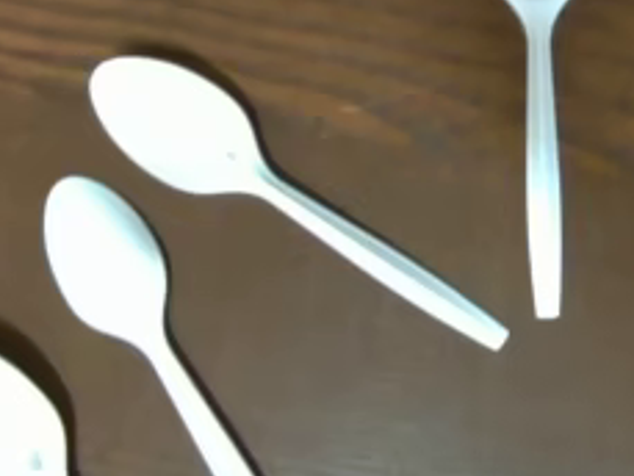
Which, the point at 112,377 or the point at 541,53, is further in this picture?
the point at 112,377

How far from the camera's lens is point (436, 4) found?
321mm

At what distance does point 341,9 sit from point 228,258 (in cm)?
9.8

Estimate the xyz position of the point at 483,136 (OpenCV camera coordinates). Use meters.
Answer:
(0.059, -0.036, 0.315)

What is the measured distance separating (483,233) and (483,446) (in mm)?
75

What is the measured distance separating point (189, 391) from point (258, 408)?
25 mm

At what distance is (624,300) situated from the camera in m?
0.304

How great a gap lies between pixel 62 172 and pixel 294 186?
8.5 centimetres

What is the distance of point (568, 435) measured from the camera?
0.305 metres

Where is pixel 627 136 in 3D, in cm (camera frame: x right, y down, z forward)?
(11.0, -3.6, 30.6)

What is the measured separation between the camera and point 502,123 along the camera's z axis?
31.4 centimetres

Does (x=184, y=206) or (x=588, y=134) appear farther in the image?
(x=184, y=206)

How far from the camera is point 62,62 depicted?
345 mm

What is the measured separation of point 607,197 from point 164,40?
169 millimetres

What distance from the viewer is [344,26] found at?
32.7 cm

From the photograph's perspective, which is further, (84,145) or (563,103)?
(84,145)

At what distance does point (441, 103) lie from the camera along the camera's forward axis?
31.9 cm

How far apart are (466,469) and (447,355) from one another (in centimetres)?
4.0

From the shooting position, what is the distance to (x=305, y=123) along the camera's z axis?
0.328 m

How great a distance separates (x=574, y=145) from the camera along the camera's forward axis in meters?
0.309

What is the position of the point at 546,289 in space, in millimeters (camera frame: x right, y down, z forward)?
(81, 18, 309)
